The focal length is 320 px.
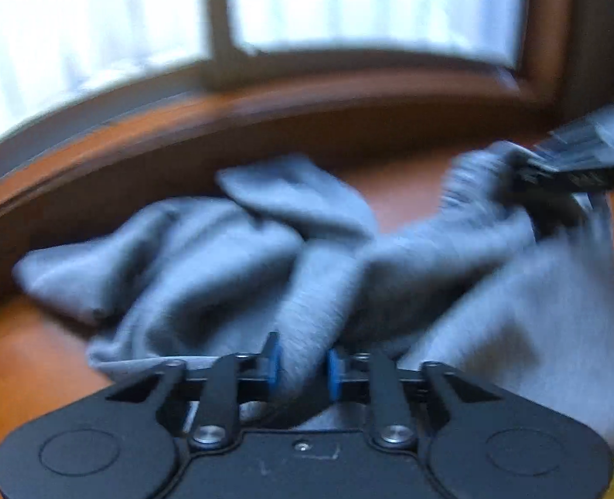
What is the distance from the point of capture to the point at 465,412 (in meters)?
0.060

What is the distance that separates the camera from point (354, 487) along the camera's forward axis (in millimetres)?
42

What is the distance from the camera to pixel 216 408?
0.065m

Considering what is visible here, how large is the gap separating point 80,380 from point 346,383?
0.768 ft

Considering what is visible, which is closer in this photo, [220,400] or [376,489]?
[376,489]

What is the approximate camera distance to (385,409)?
2.60 inches

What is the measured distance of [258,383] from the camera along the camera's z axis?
9.5cm

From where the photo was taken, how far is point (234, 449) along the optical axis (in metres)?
0.052

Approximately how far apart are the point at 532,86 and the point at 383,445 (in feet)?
2.727

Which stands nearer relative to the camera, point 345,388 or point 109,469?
point 109,469

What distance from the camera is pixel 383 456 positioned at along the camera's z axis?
4.9 centimetres

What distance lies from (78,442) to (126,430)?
1.2cm

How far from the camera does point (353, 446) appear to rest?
53 millimetres

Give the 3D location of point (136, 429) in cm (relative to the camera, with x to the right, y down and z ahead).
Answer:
(-3.6, 3.7, 5.2)

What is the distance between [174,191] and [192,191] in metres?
0.020

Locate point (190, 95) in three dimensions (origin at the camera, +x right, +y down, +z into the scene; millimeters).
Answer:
(-154, -206, 367)

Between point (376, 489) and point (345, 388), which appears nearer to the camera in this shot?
point (376, 489)
